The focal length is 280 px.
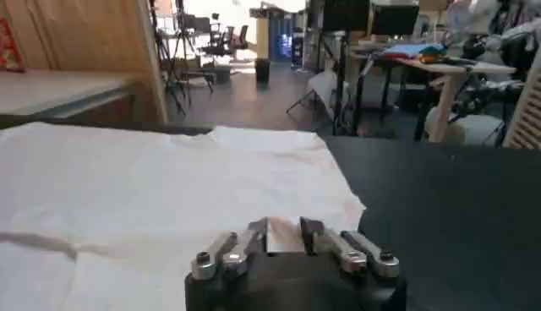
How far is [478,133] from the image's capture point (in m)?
2.30

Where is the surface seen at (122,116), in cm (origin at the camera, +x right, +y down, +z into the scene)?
(-60.4, -17.5, 110.5)

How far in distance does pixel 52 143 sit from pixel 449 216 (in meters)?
0.59

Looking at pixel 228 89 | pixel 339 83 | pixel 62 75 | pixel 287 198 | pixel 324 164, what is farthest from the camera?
pixel 228 89

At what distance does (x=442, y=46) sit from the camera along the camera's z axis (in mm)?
1510

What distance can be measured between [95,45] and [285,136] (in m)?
1.20

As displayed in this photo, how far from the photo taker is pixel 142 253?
24.3 cm

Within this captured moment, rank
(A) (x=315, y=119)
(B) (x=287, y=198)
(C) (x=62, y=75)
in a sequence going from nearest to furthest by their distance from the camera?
(B) (x=287, y=198), (C) (x=62, y=75), (A) (x=315, y=119)

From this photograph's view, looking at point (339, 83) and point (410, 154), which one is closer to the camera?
point (410, 154)

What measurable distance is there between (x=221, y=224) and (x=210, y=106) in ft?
11.65

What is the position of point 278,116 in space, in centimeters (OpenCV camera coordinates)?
(6.9, -50.5, 323.1)

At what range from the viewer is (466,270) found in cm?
22.7

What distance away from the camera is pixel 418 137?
2.18m

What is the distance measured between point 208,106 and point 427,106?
2588mm

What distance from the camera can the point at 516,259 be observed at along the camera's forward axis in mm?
235

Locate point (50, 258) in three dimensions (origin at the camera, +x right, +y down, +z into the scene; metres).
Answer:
(-0.196, 0.087, 0.240)

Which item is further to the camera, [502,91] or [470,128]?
[470,128]

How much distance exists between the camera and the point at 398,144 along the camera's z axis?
1.482 ft

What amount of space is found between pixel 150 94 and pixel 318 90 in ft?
7.34

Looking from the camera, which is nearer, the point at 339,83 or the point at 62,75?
the point at 62,75

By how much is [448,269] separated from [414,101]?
3.83 meters

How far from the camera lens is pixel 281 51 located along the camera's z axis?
6.79 meters

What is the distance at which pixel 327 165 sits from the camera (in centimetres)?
38.9
